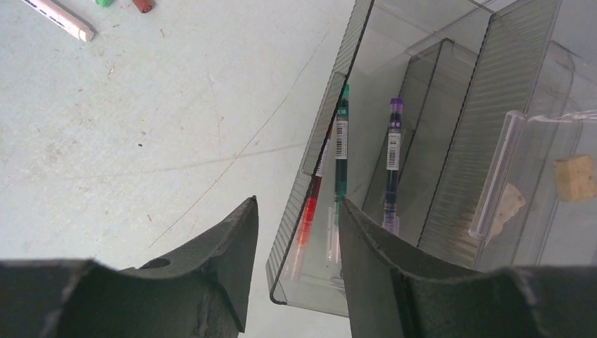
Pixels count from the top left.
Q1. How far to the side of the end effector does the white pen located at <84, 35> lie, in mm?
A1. Left 177 mm.

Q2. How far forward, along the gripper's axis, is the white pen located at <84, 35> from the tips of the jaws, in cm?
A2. Approximately 16.1 cm.

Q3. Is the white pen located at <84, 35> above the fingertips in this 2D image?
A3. Yes.

